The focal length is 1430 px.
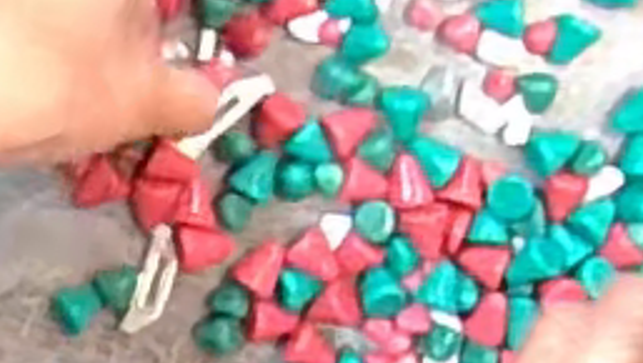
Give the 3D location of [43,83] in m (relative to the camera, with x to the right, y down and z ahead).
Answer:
(-0.066, -0.023, 0.340)

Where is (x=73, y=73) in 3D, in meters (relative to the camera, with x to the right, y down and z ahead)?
(-0.060, -0.026, 0.346)

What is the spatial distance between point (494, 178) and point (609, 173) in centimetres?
3.9

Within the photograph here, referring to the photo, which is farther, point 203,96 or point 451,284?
point 451,284

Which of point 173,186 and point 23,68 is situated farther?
point 173,186

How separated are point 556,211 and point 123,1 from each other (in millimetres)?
160

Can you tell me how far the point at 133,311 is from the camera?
44.5 cm

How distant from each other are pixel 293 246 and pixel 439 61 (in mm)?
74

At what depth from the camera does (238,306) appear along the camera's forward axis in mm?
446

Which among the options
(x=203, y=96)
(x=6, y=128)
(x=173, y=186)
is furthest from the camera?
(x=173, y=186)

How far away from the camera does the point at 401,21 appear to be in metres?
0.449

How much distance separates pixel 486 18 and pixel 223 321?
0.412 ft

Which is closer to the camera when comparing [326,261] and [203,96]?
[203,96]

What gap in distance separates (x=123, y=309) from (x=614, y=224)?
15.8 cm

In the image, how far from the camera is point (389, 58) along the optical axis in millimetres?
451

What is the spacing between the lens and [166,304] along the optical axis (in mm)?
450

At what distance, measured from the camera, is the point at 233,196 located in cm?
44.0

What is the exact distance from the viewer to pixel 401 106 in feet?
1.455

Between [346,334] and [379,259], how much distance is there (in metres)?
0.026

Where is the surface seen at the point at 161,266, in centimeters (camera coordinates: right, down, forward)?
(-5.0, 2.6, 44.6)

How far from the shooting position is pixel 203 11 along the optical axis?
17.26 inches

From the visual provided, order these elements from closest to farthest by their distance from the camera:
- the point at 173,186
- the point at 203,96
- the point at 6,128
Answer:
the point at 6,128 < the point at 203,96 < the point at 173,186

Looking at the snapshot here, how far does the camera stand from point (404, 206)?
44.6 centimetres
